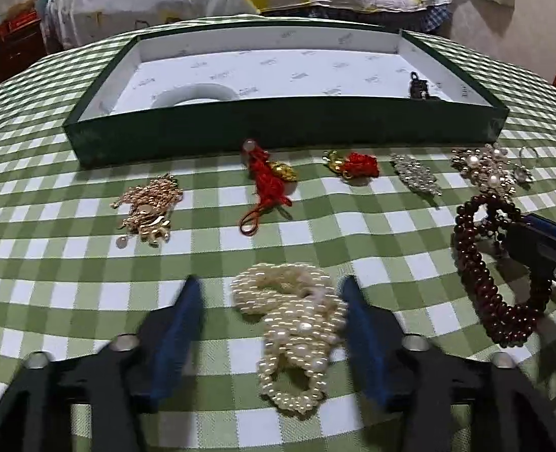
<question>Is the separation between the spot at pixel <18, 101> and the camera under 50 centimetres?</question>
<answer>Yes.</answer>
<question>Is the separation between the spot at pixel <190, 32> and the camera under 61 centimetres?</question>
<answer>Yes.</answer>
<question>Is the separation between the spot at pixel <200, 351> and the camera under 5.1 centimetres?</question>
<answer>No.</answer>
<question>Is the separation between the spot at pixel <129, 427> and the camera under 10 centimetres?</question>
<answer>Yes.</answer>
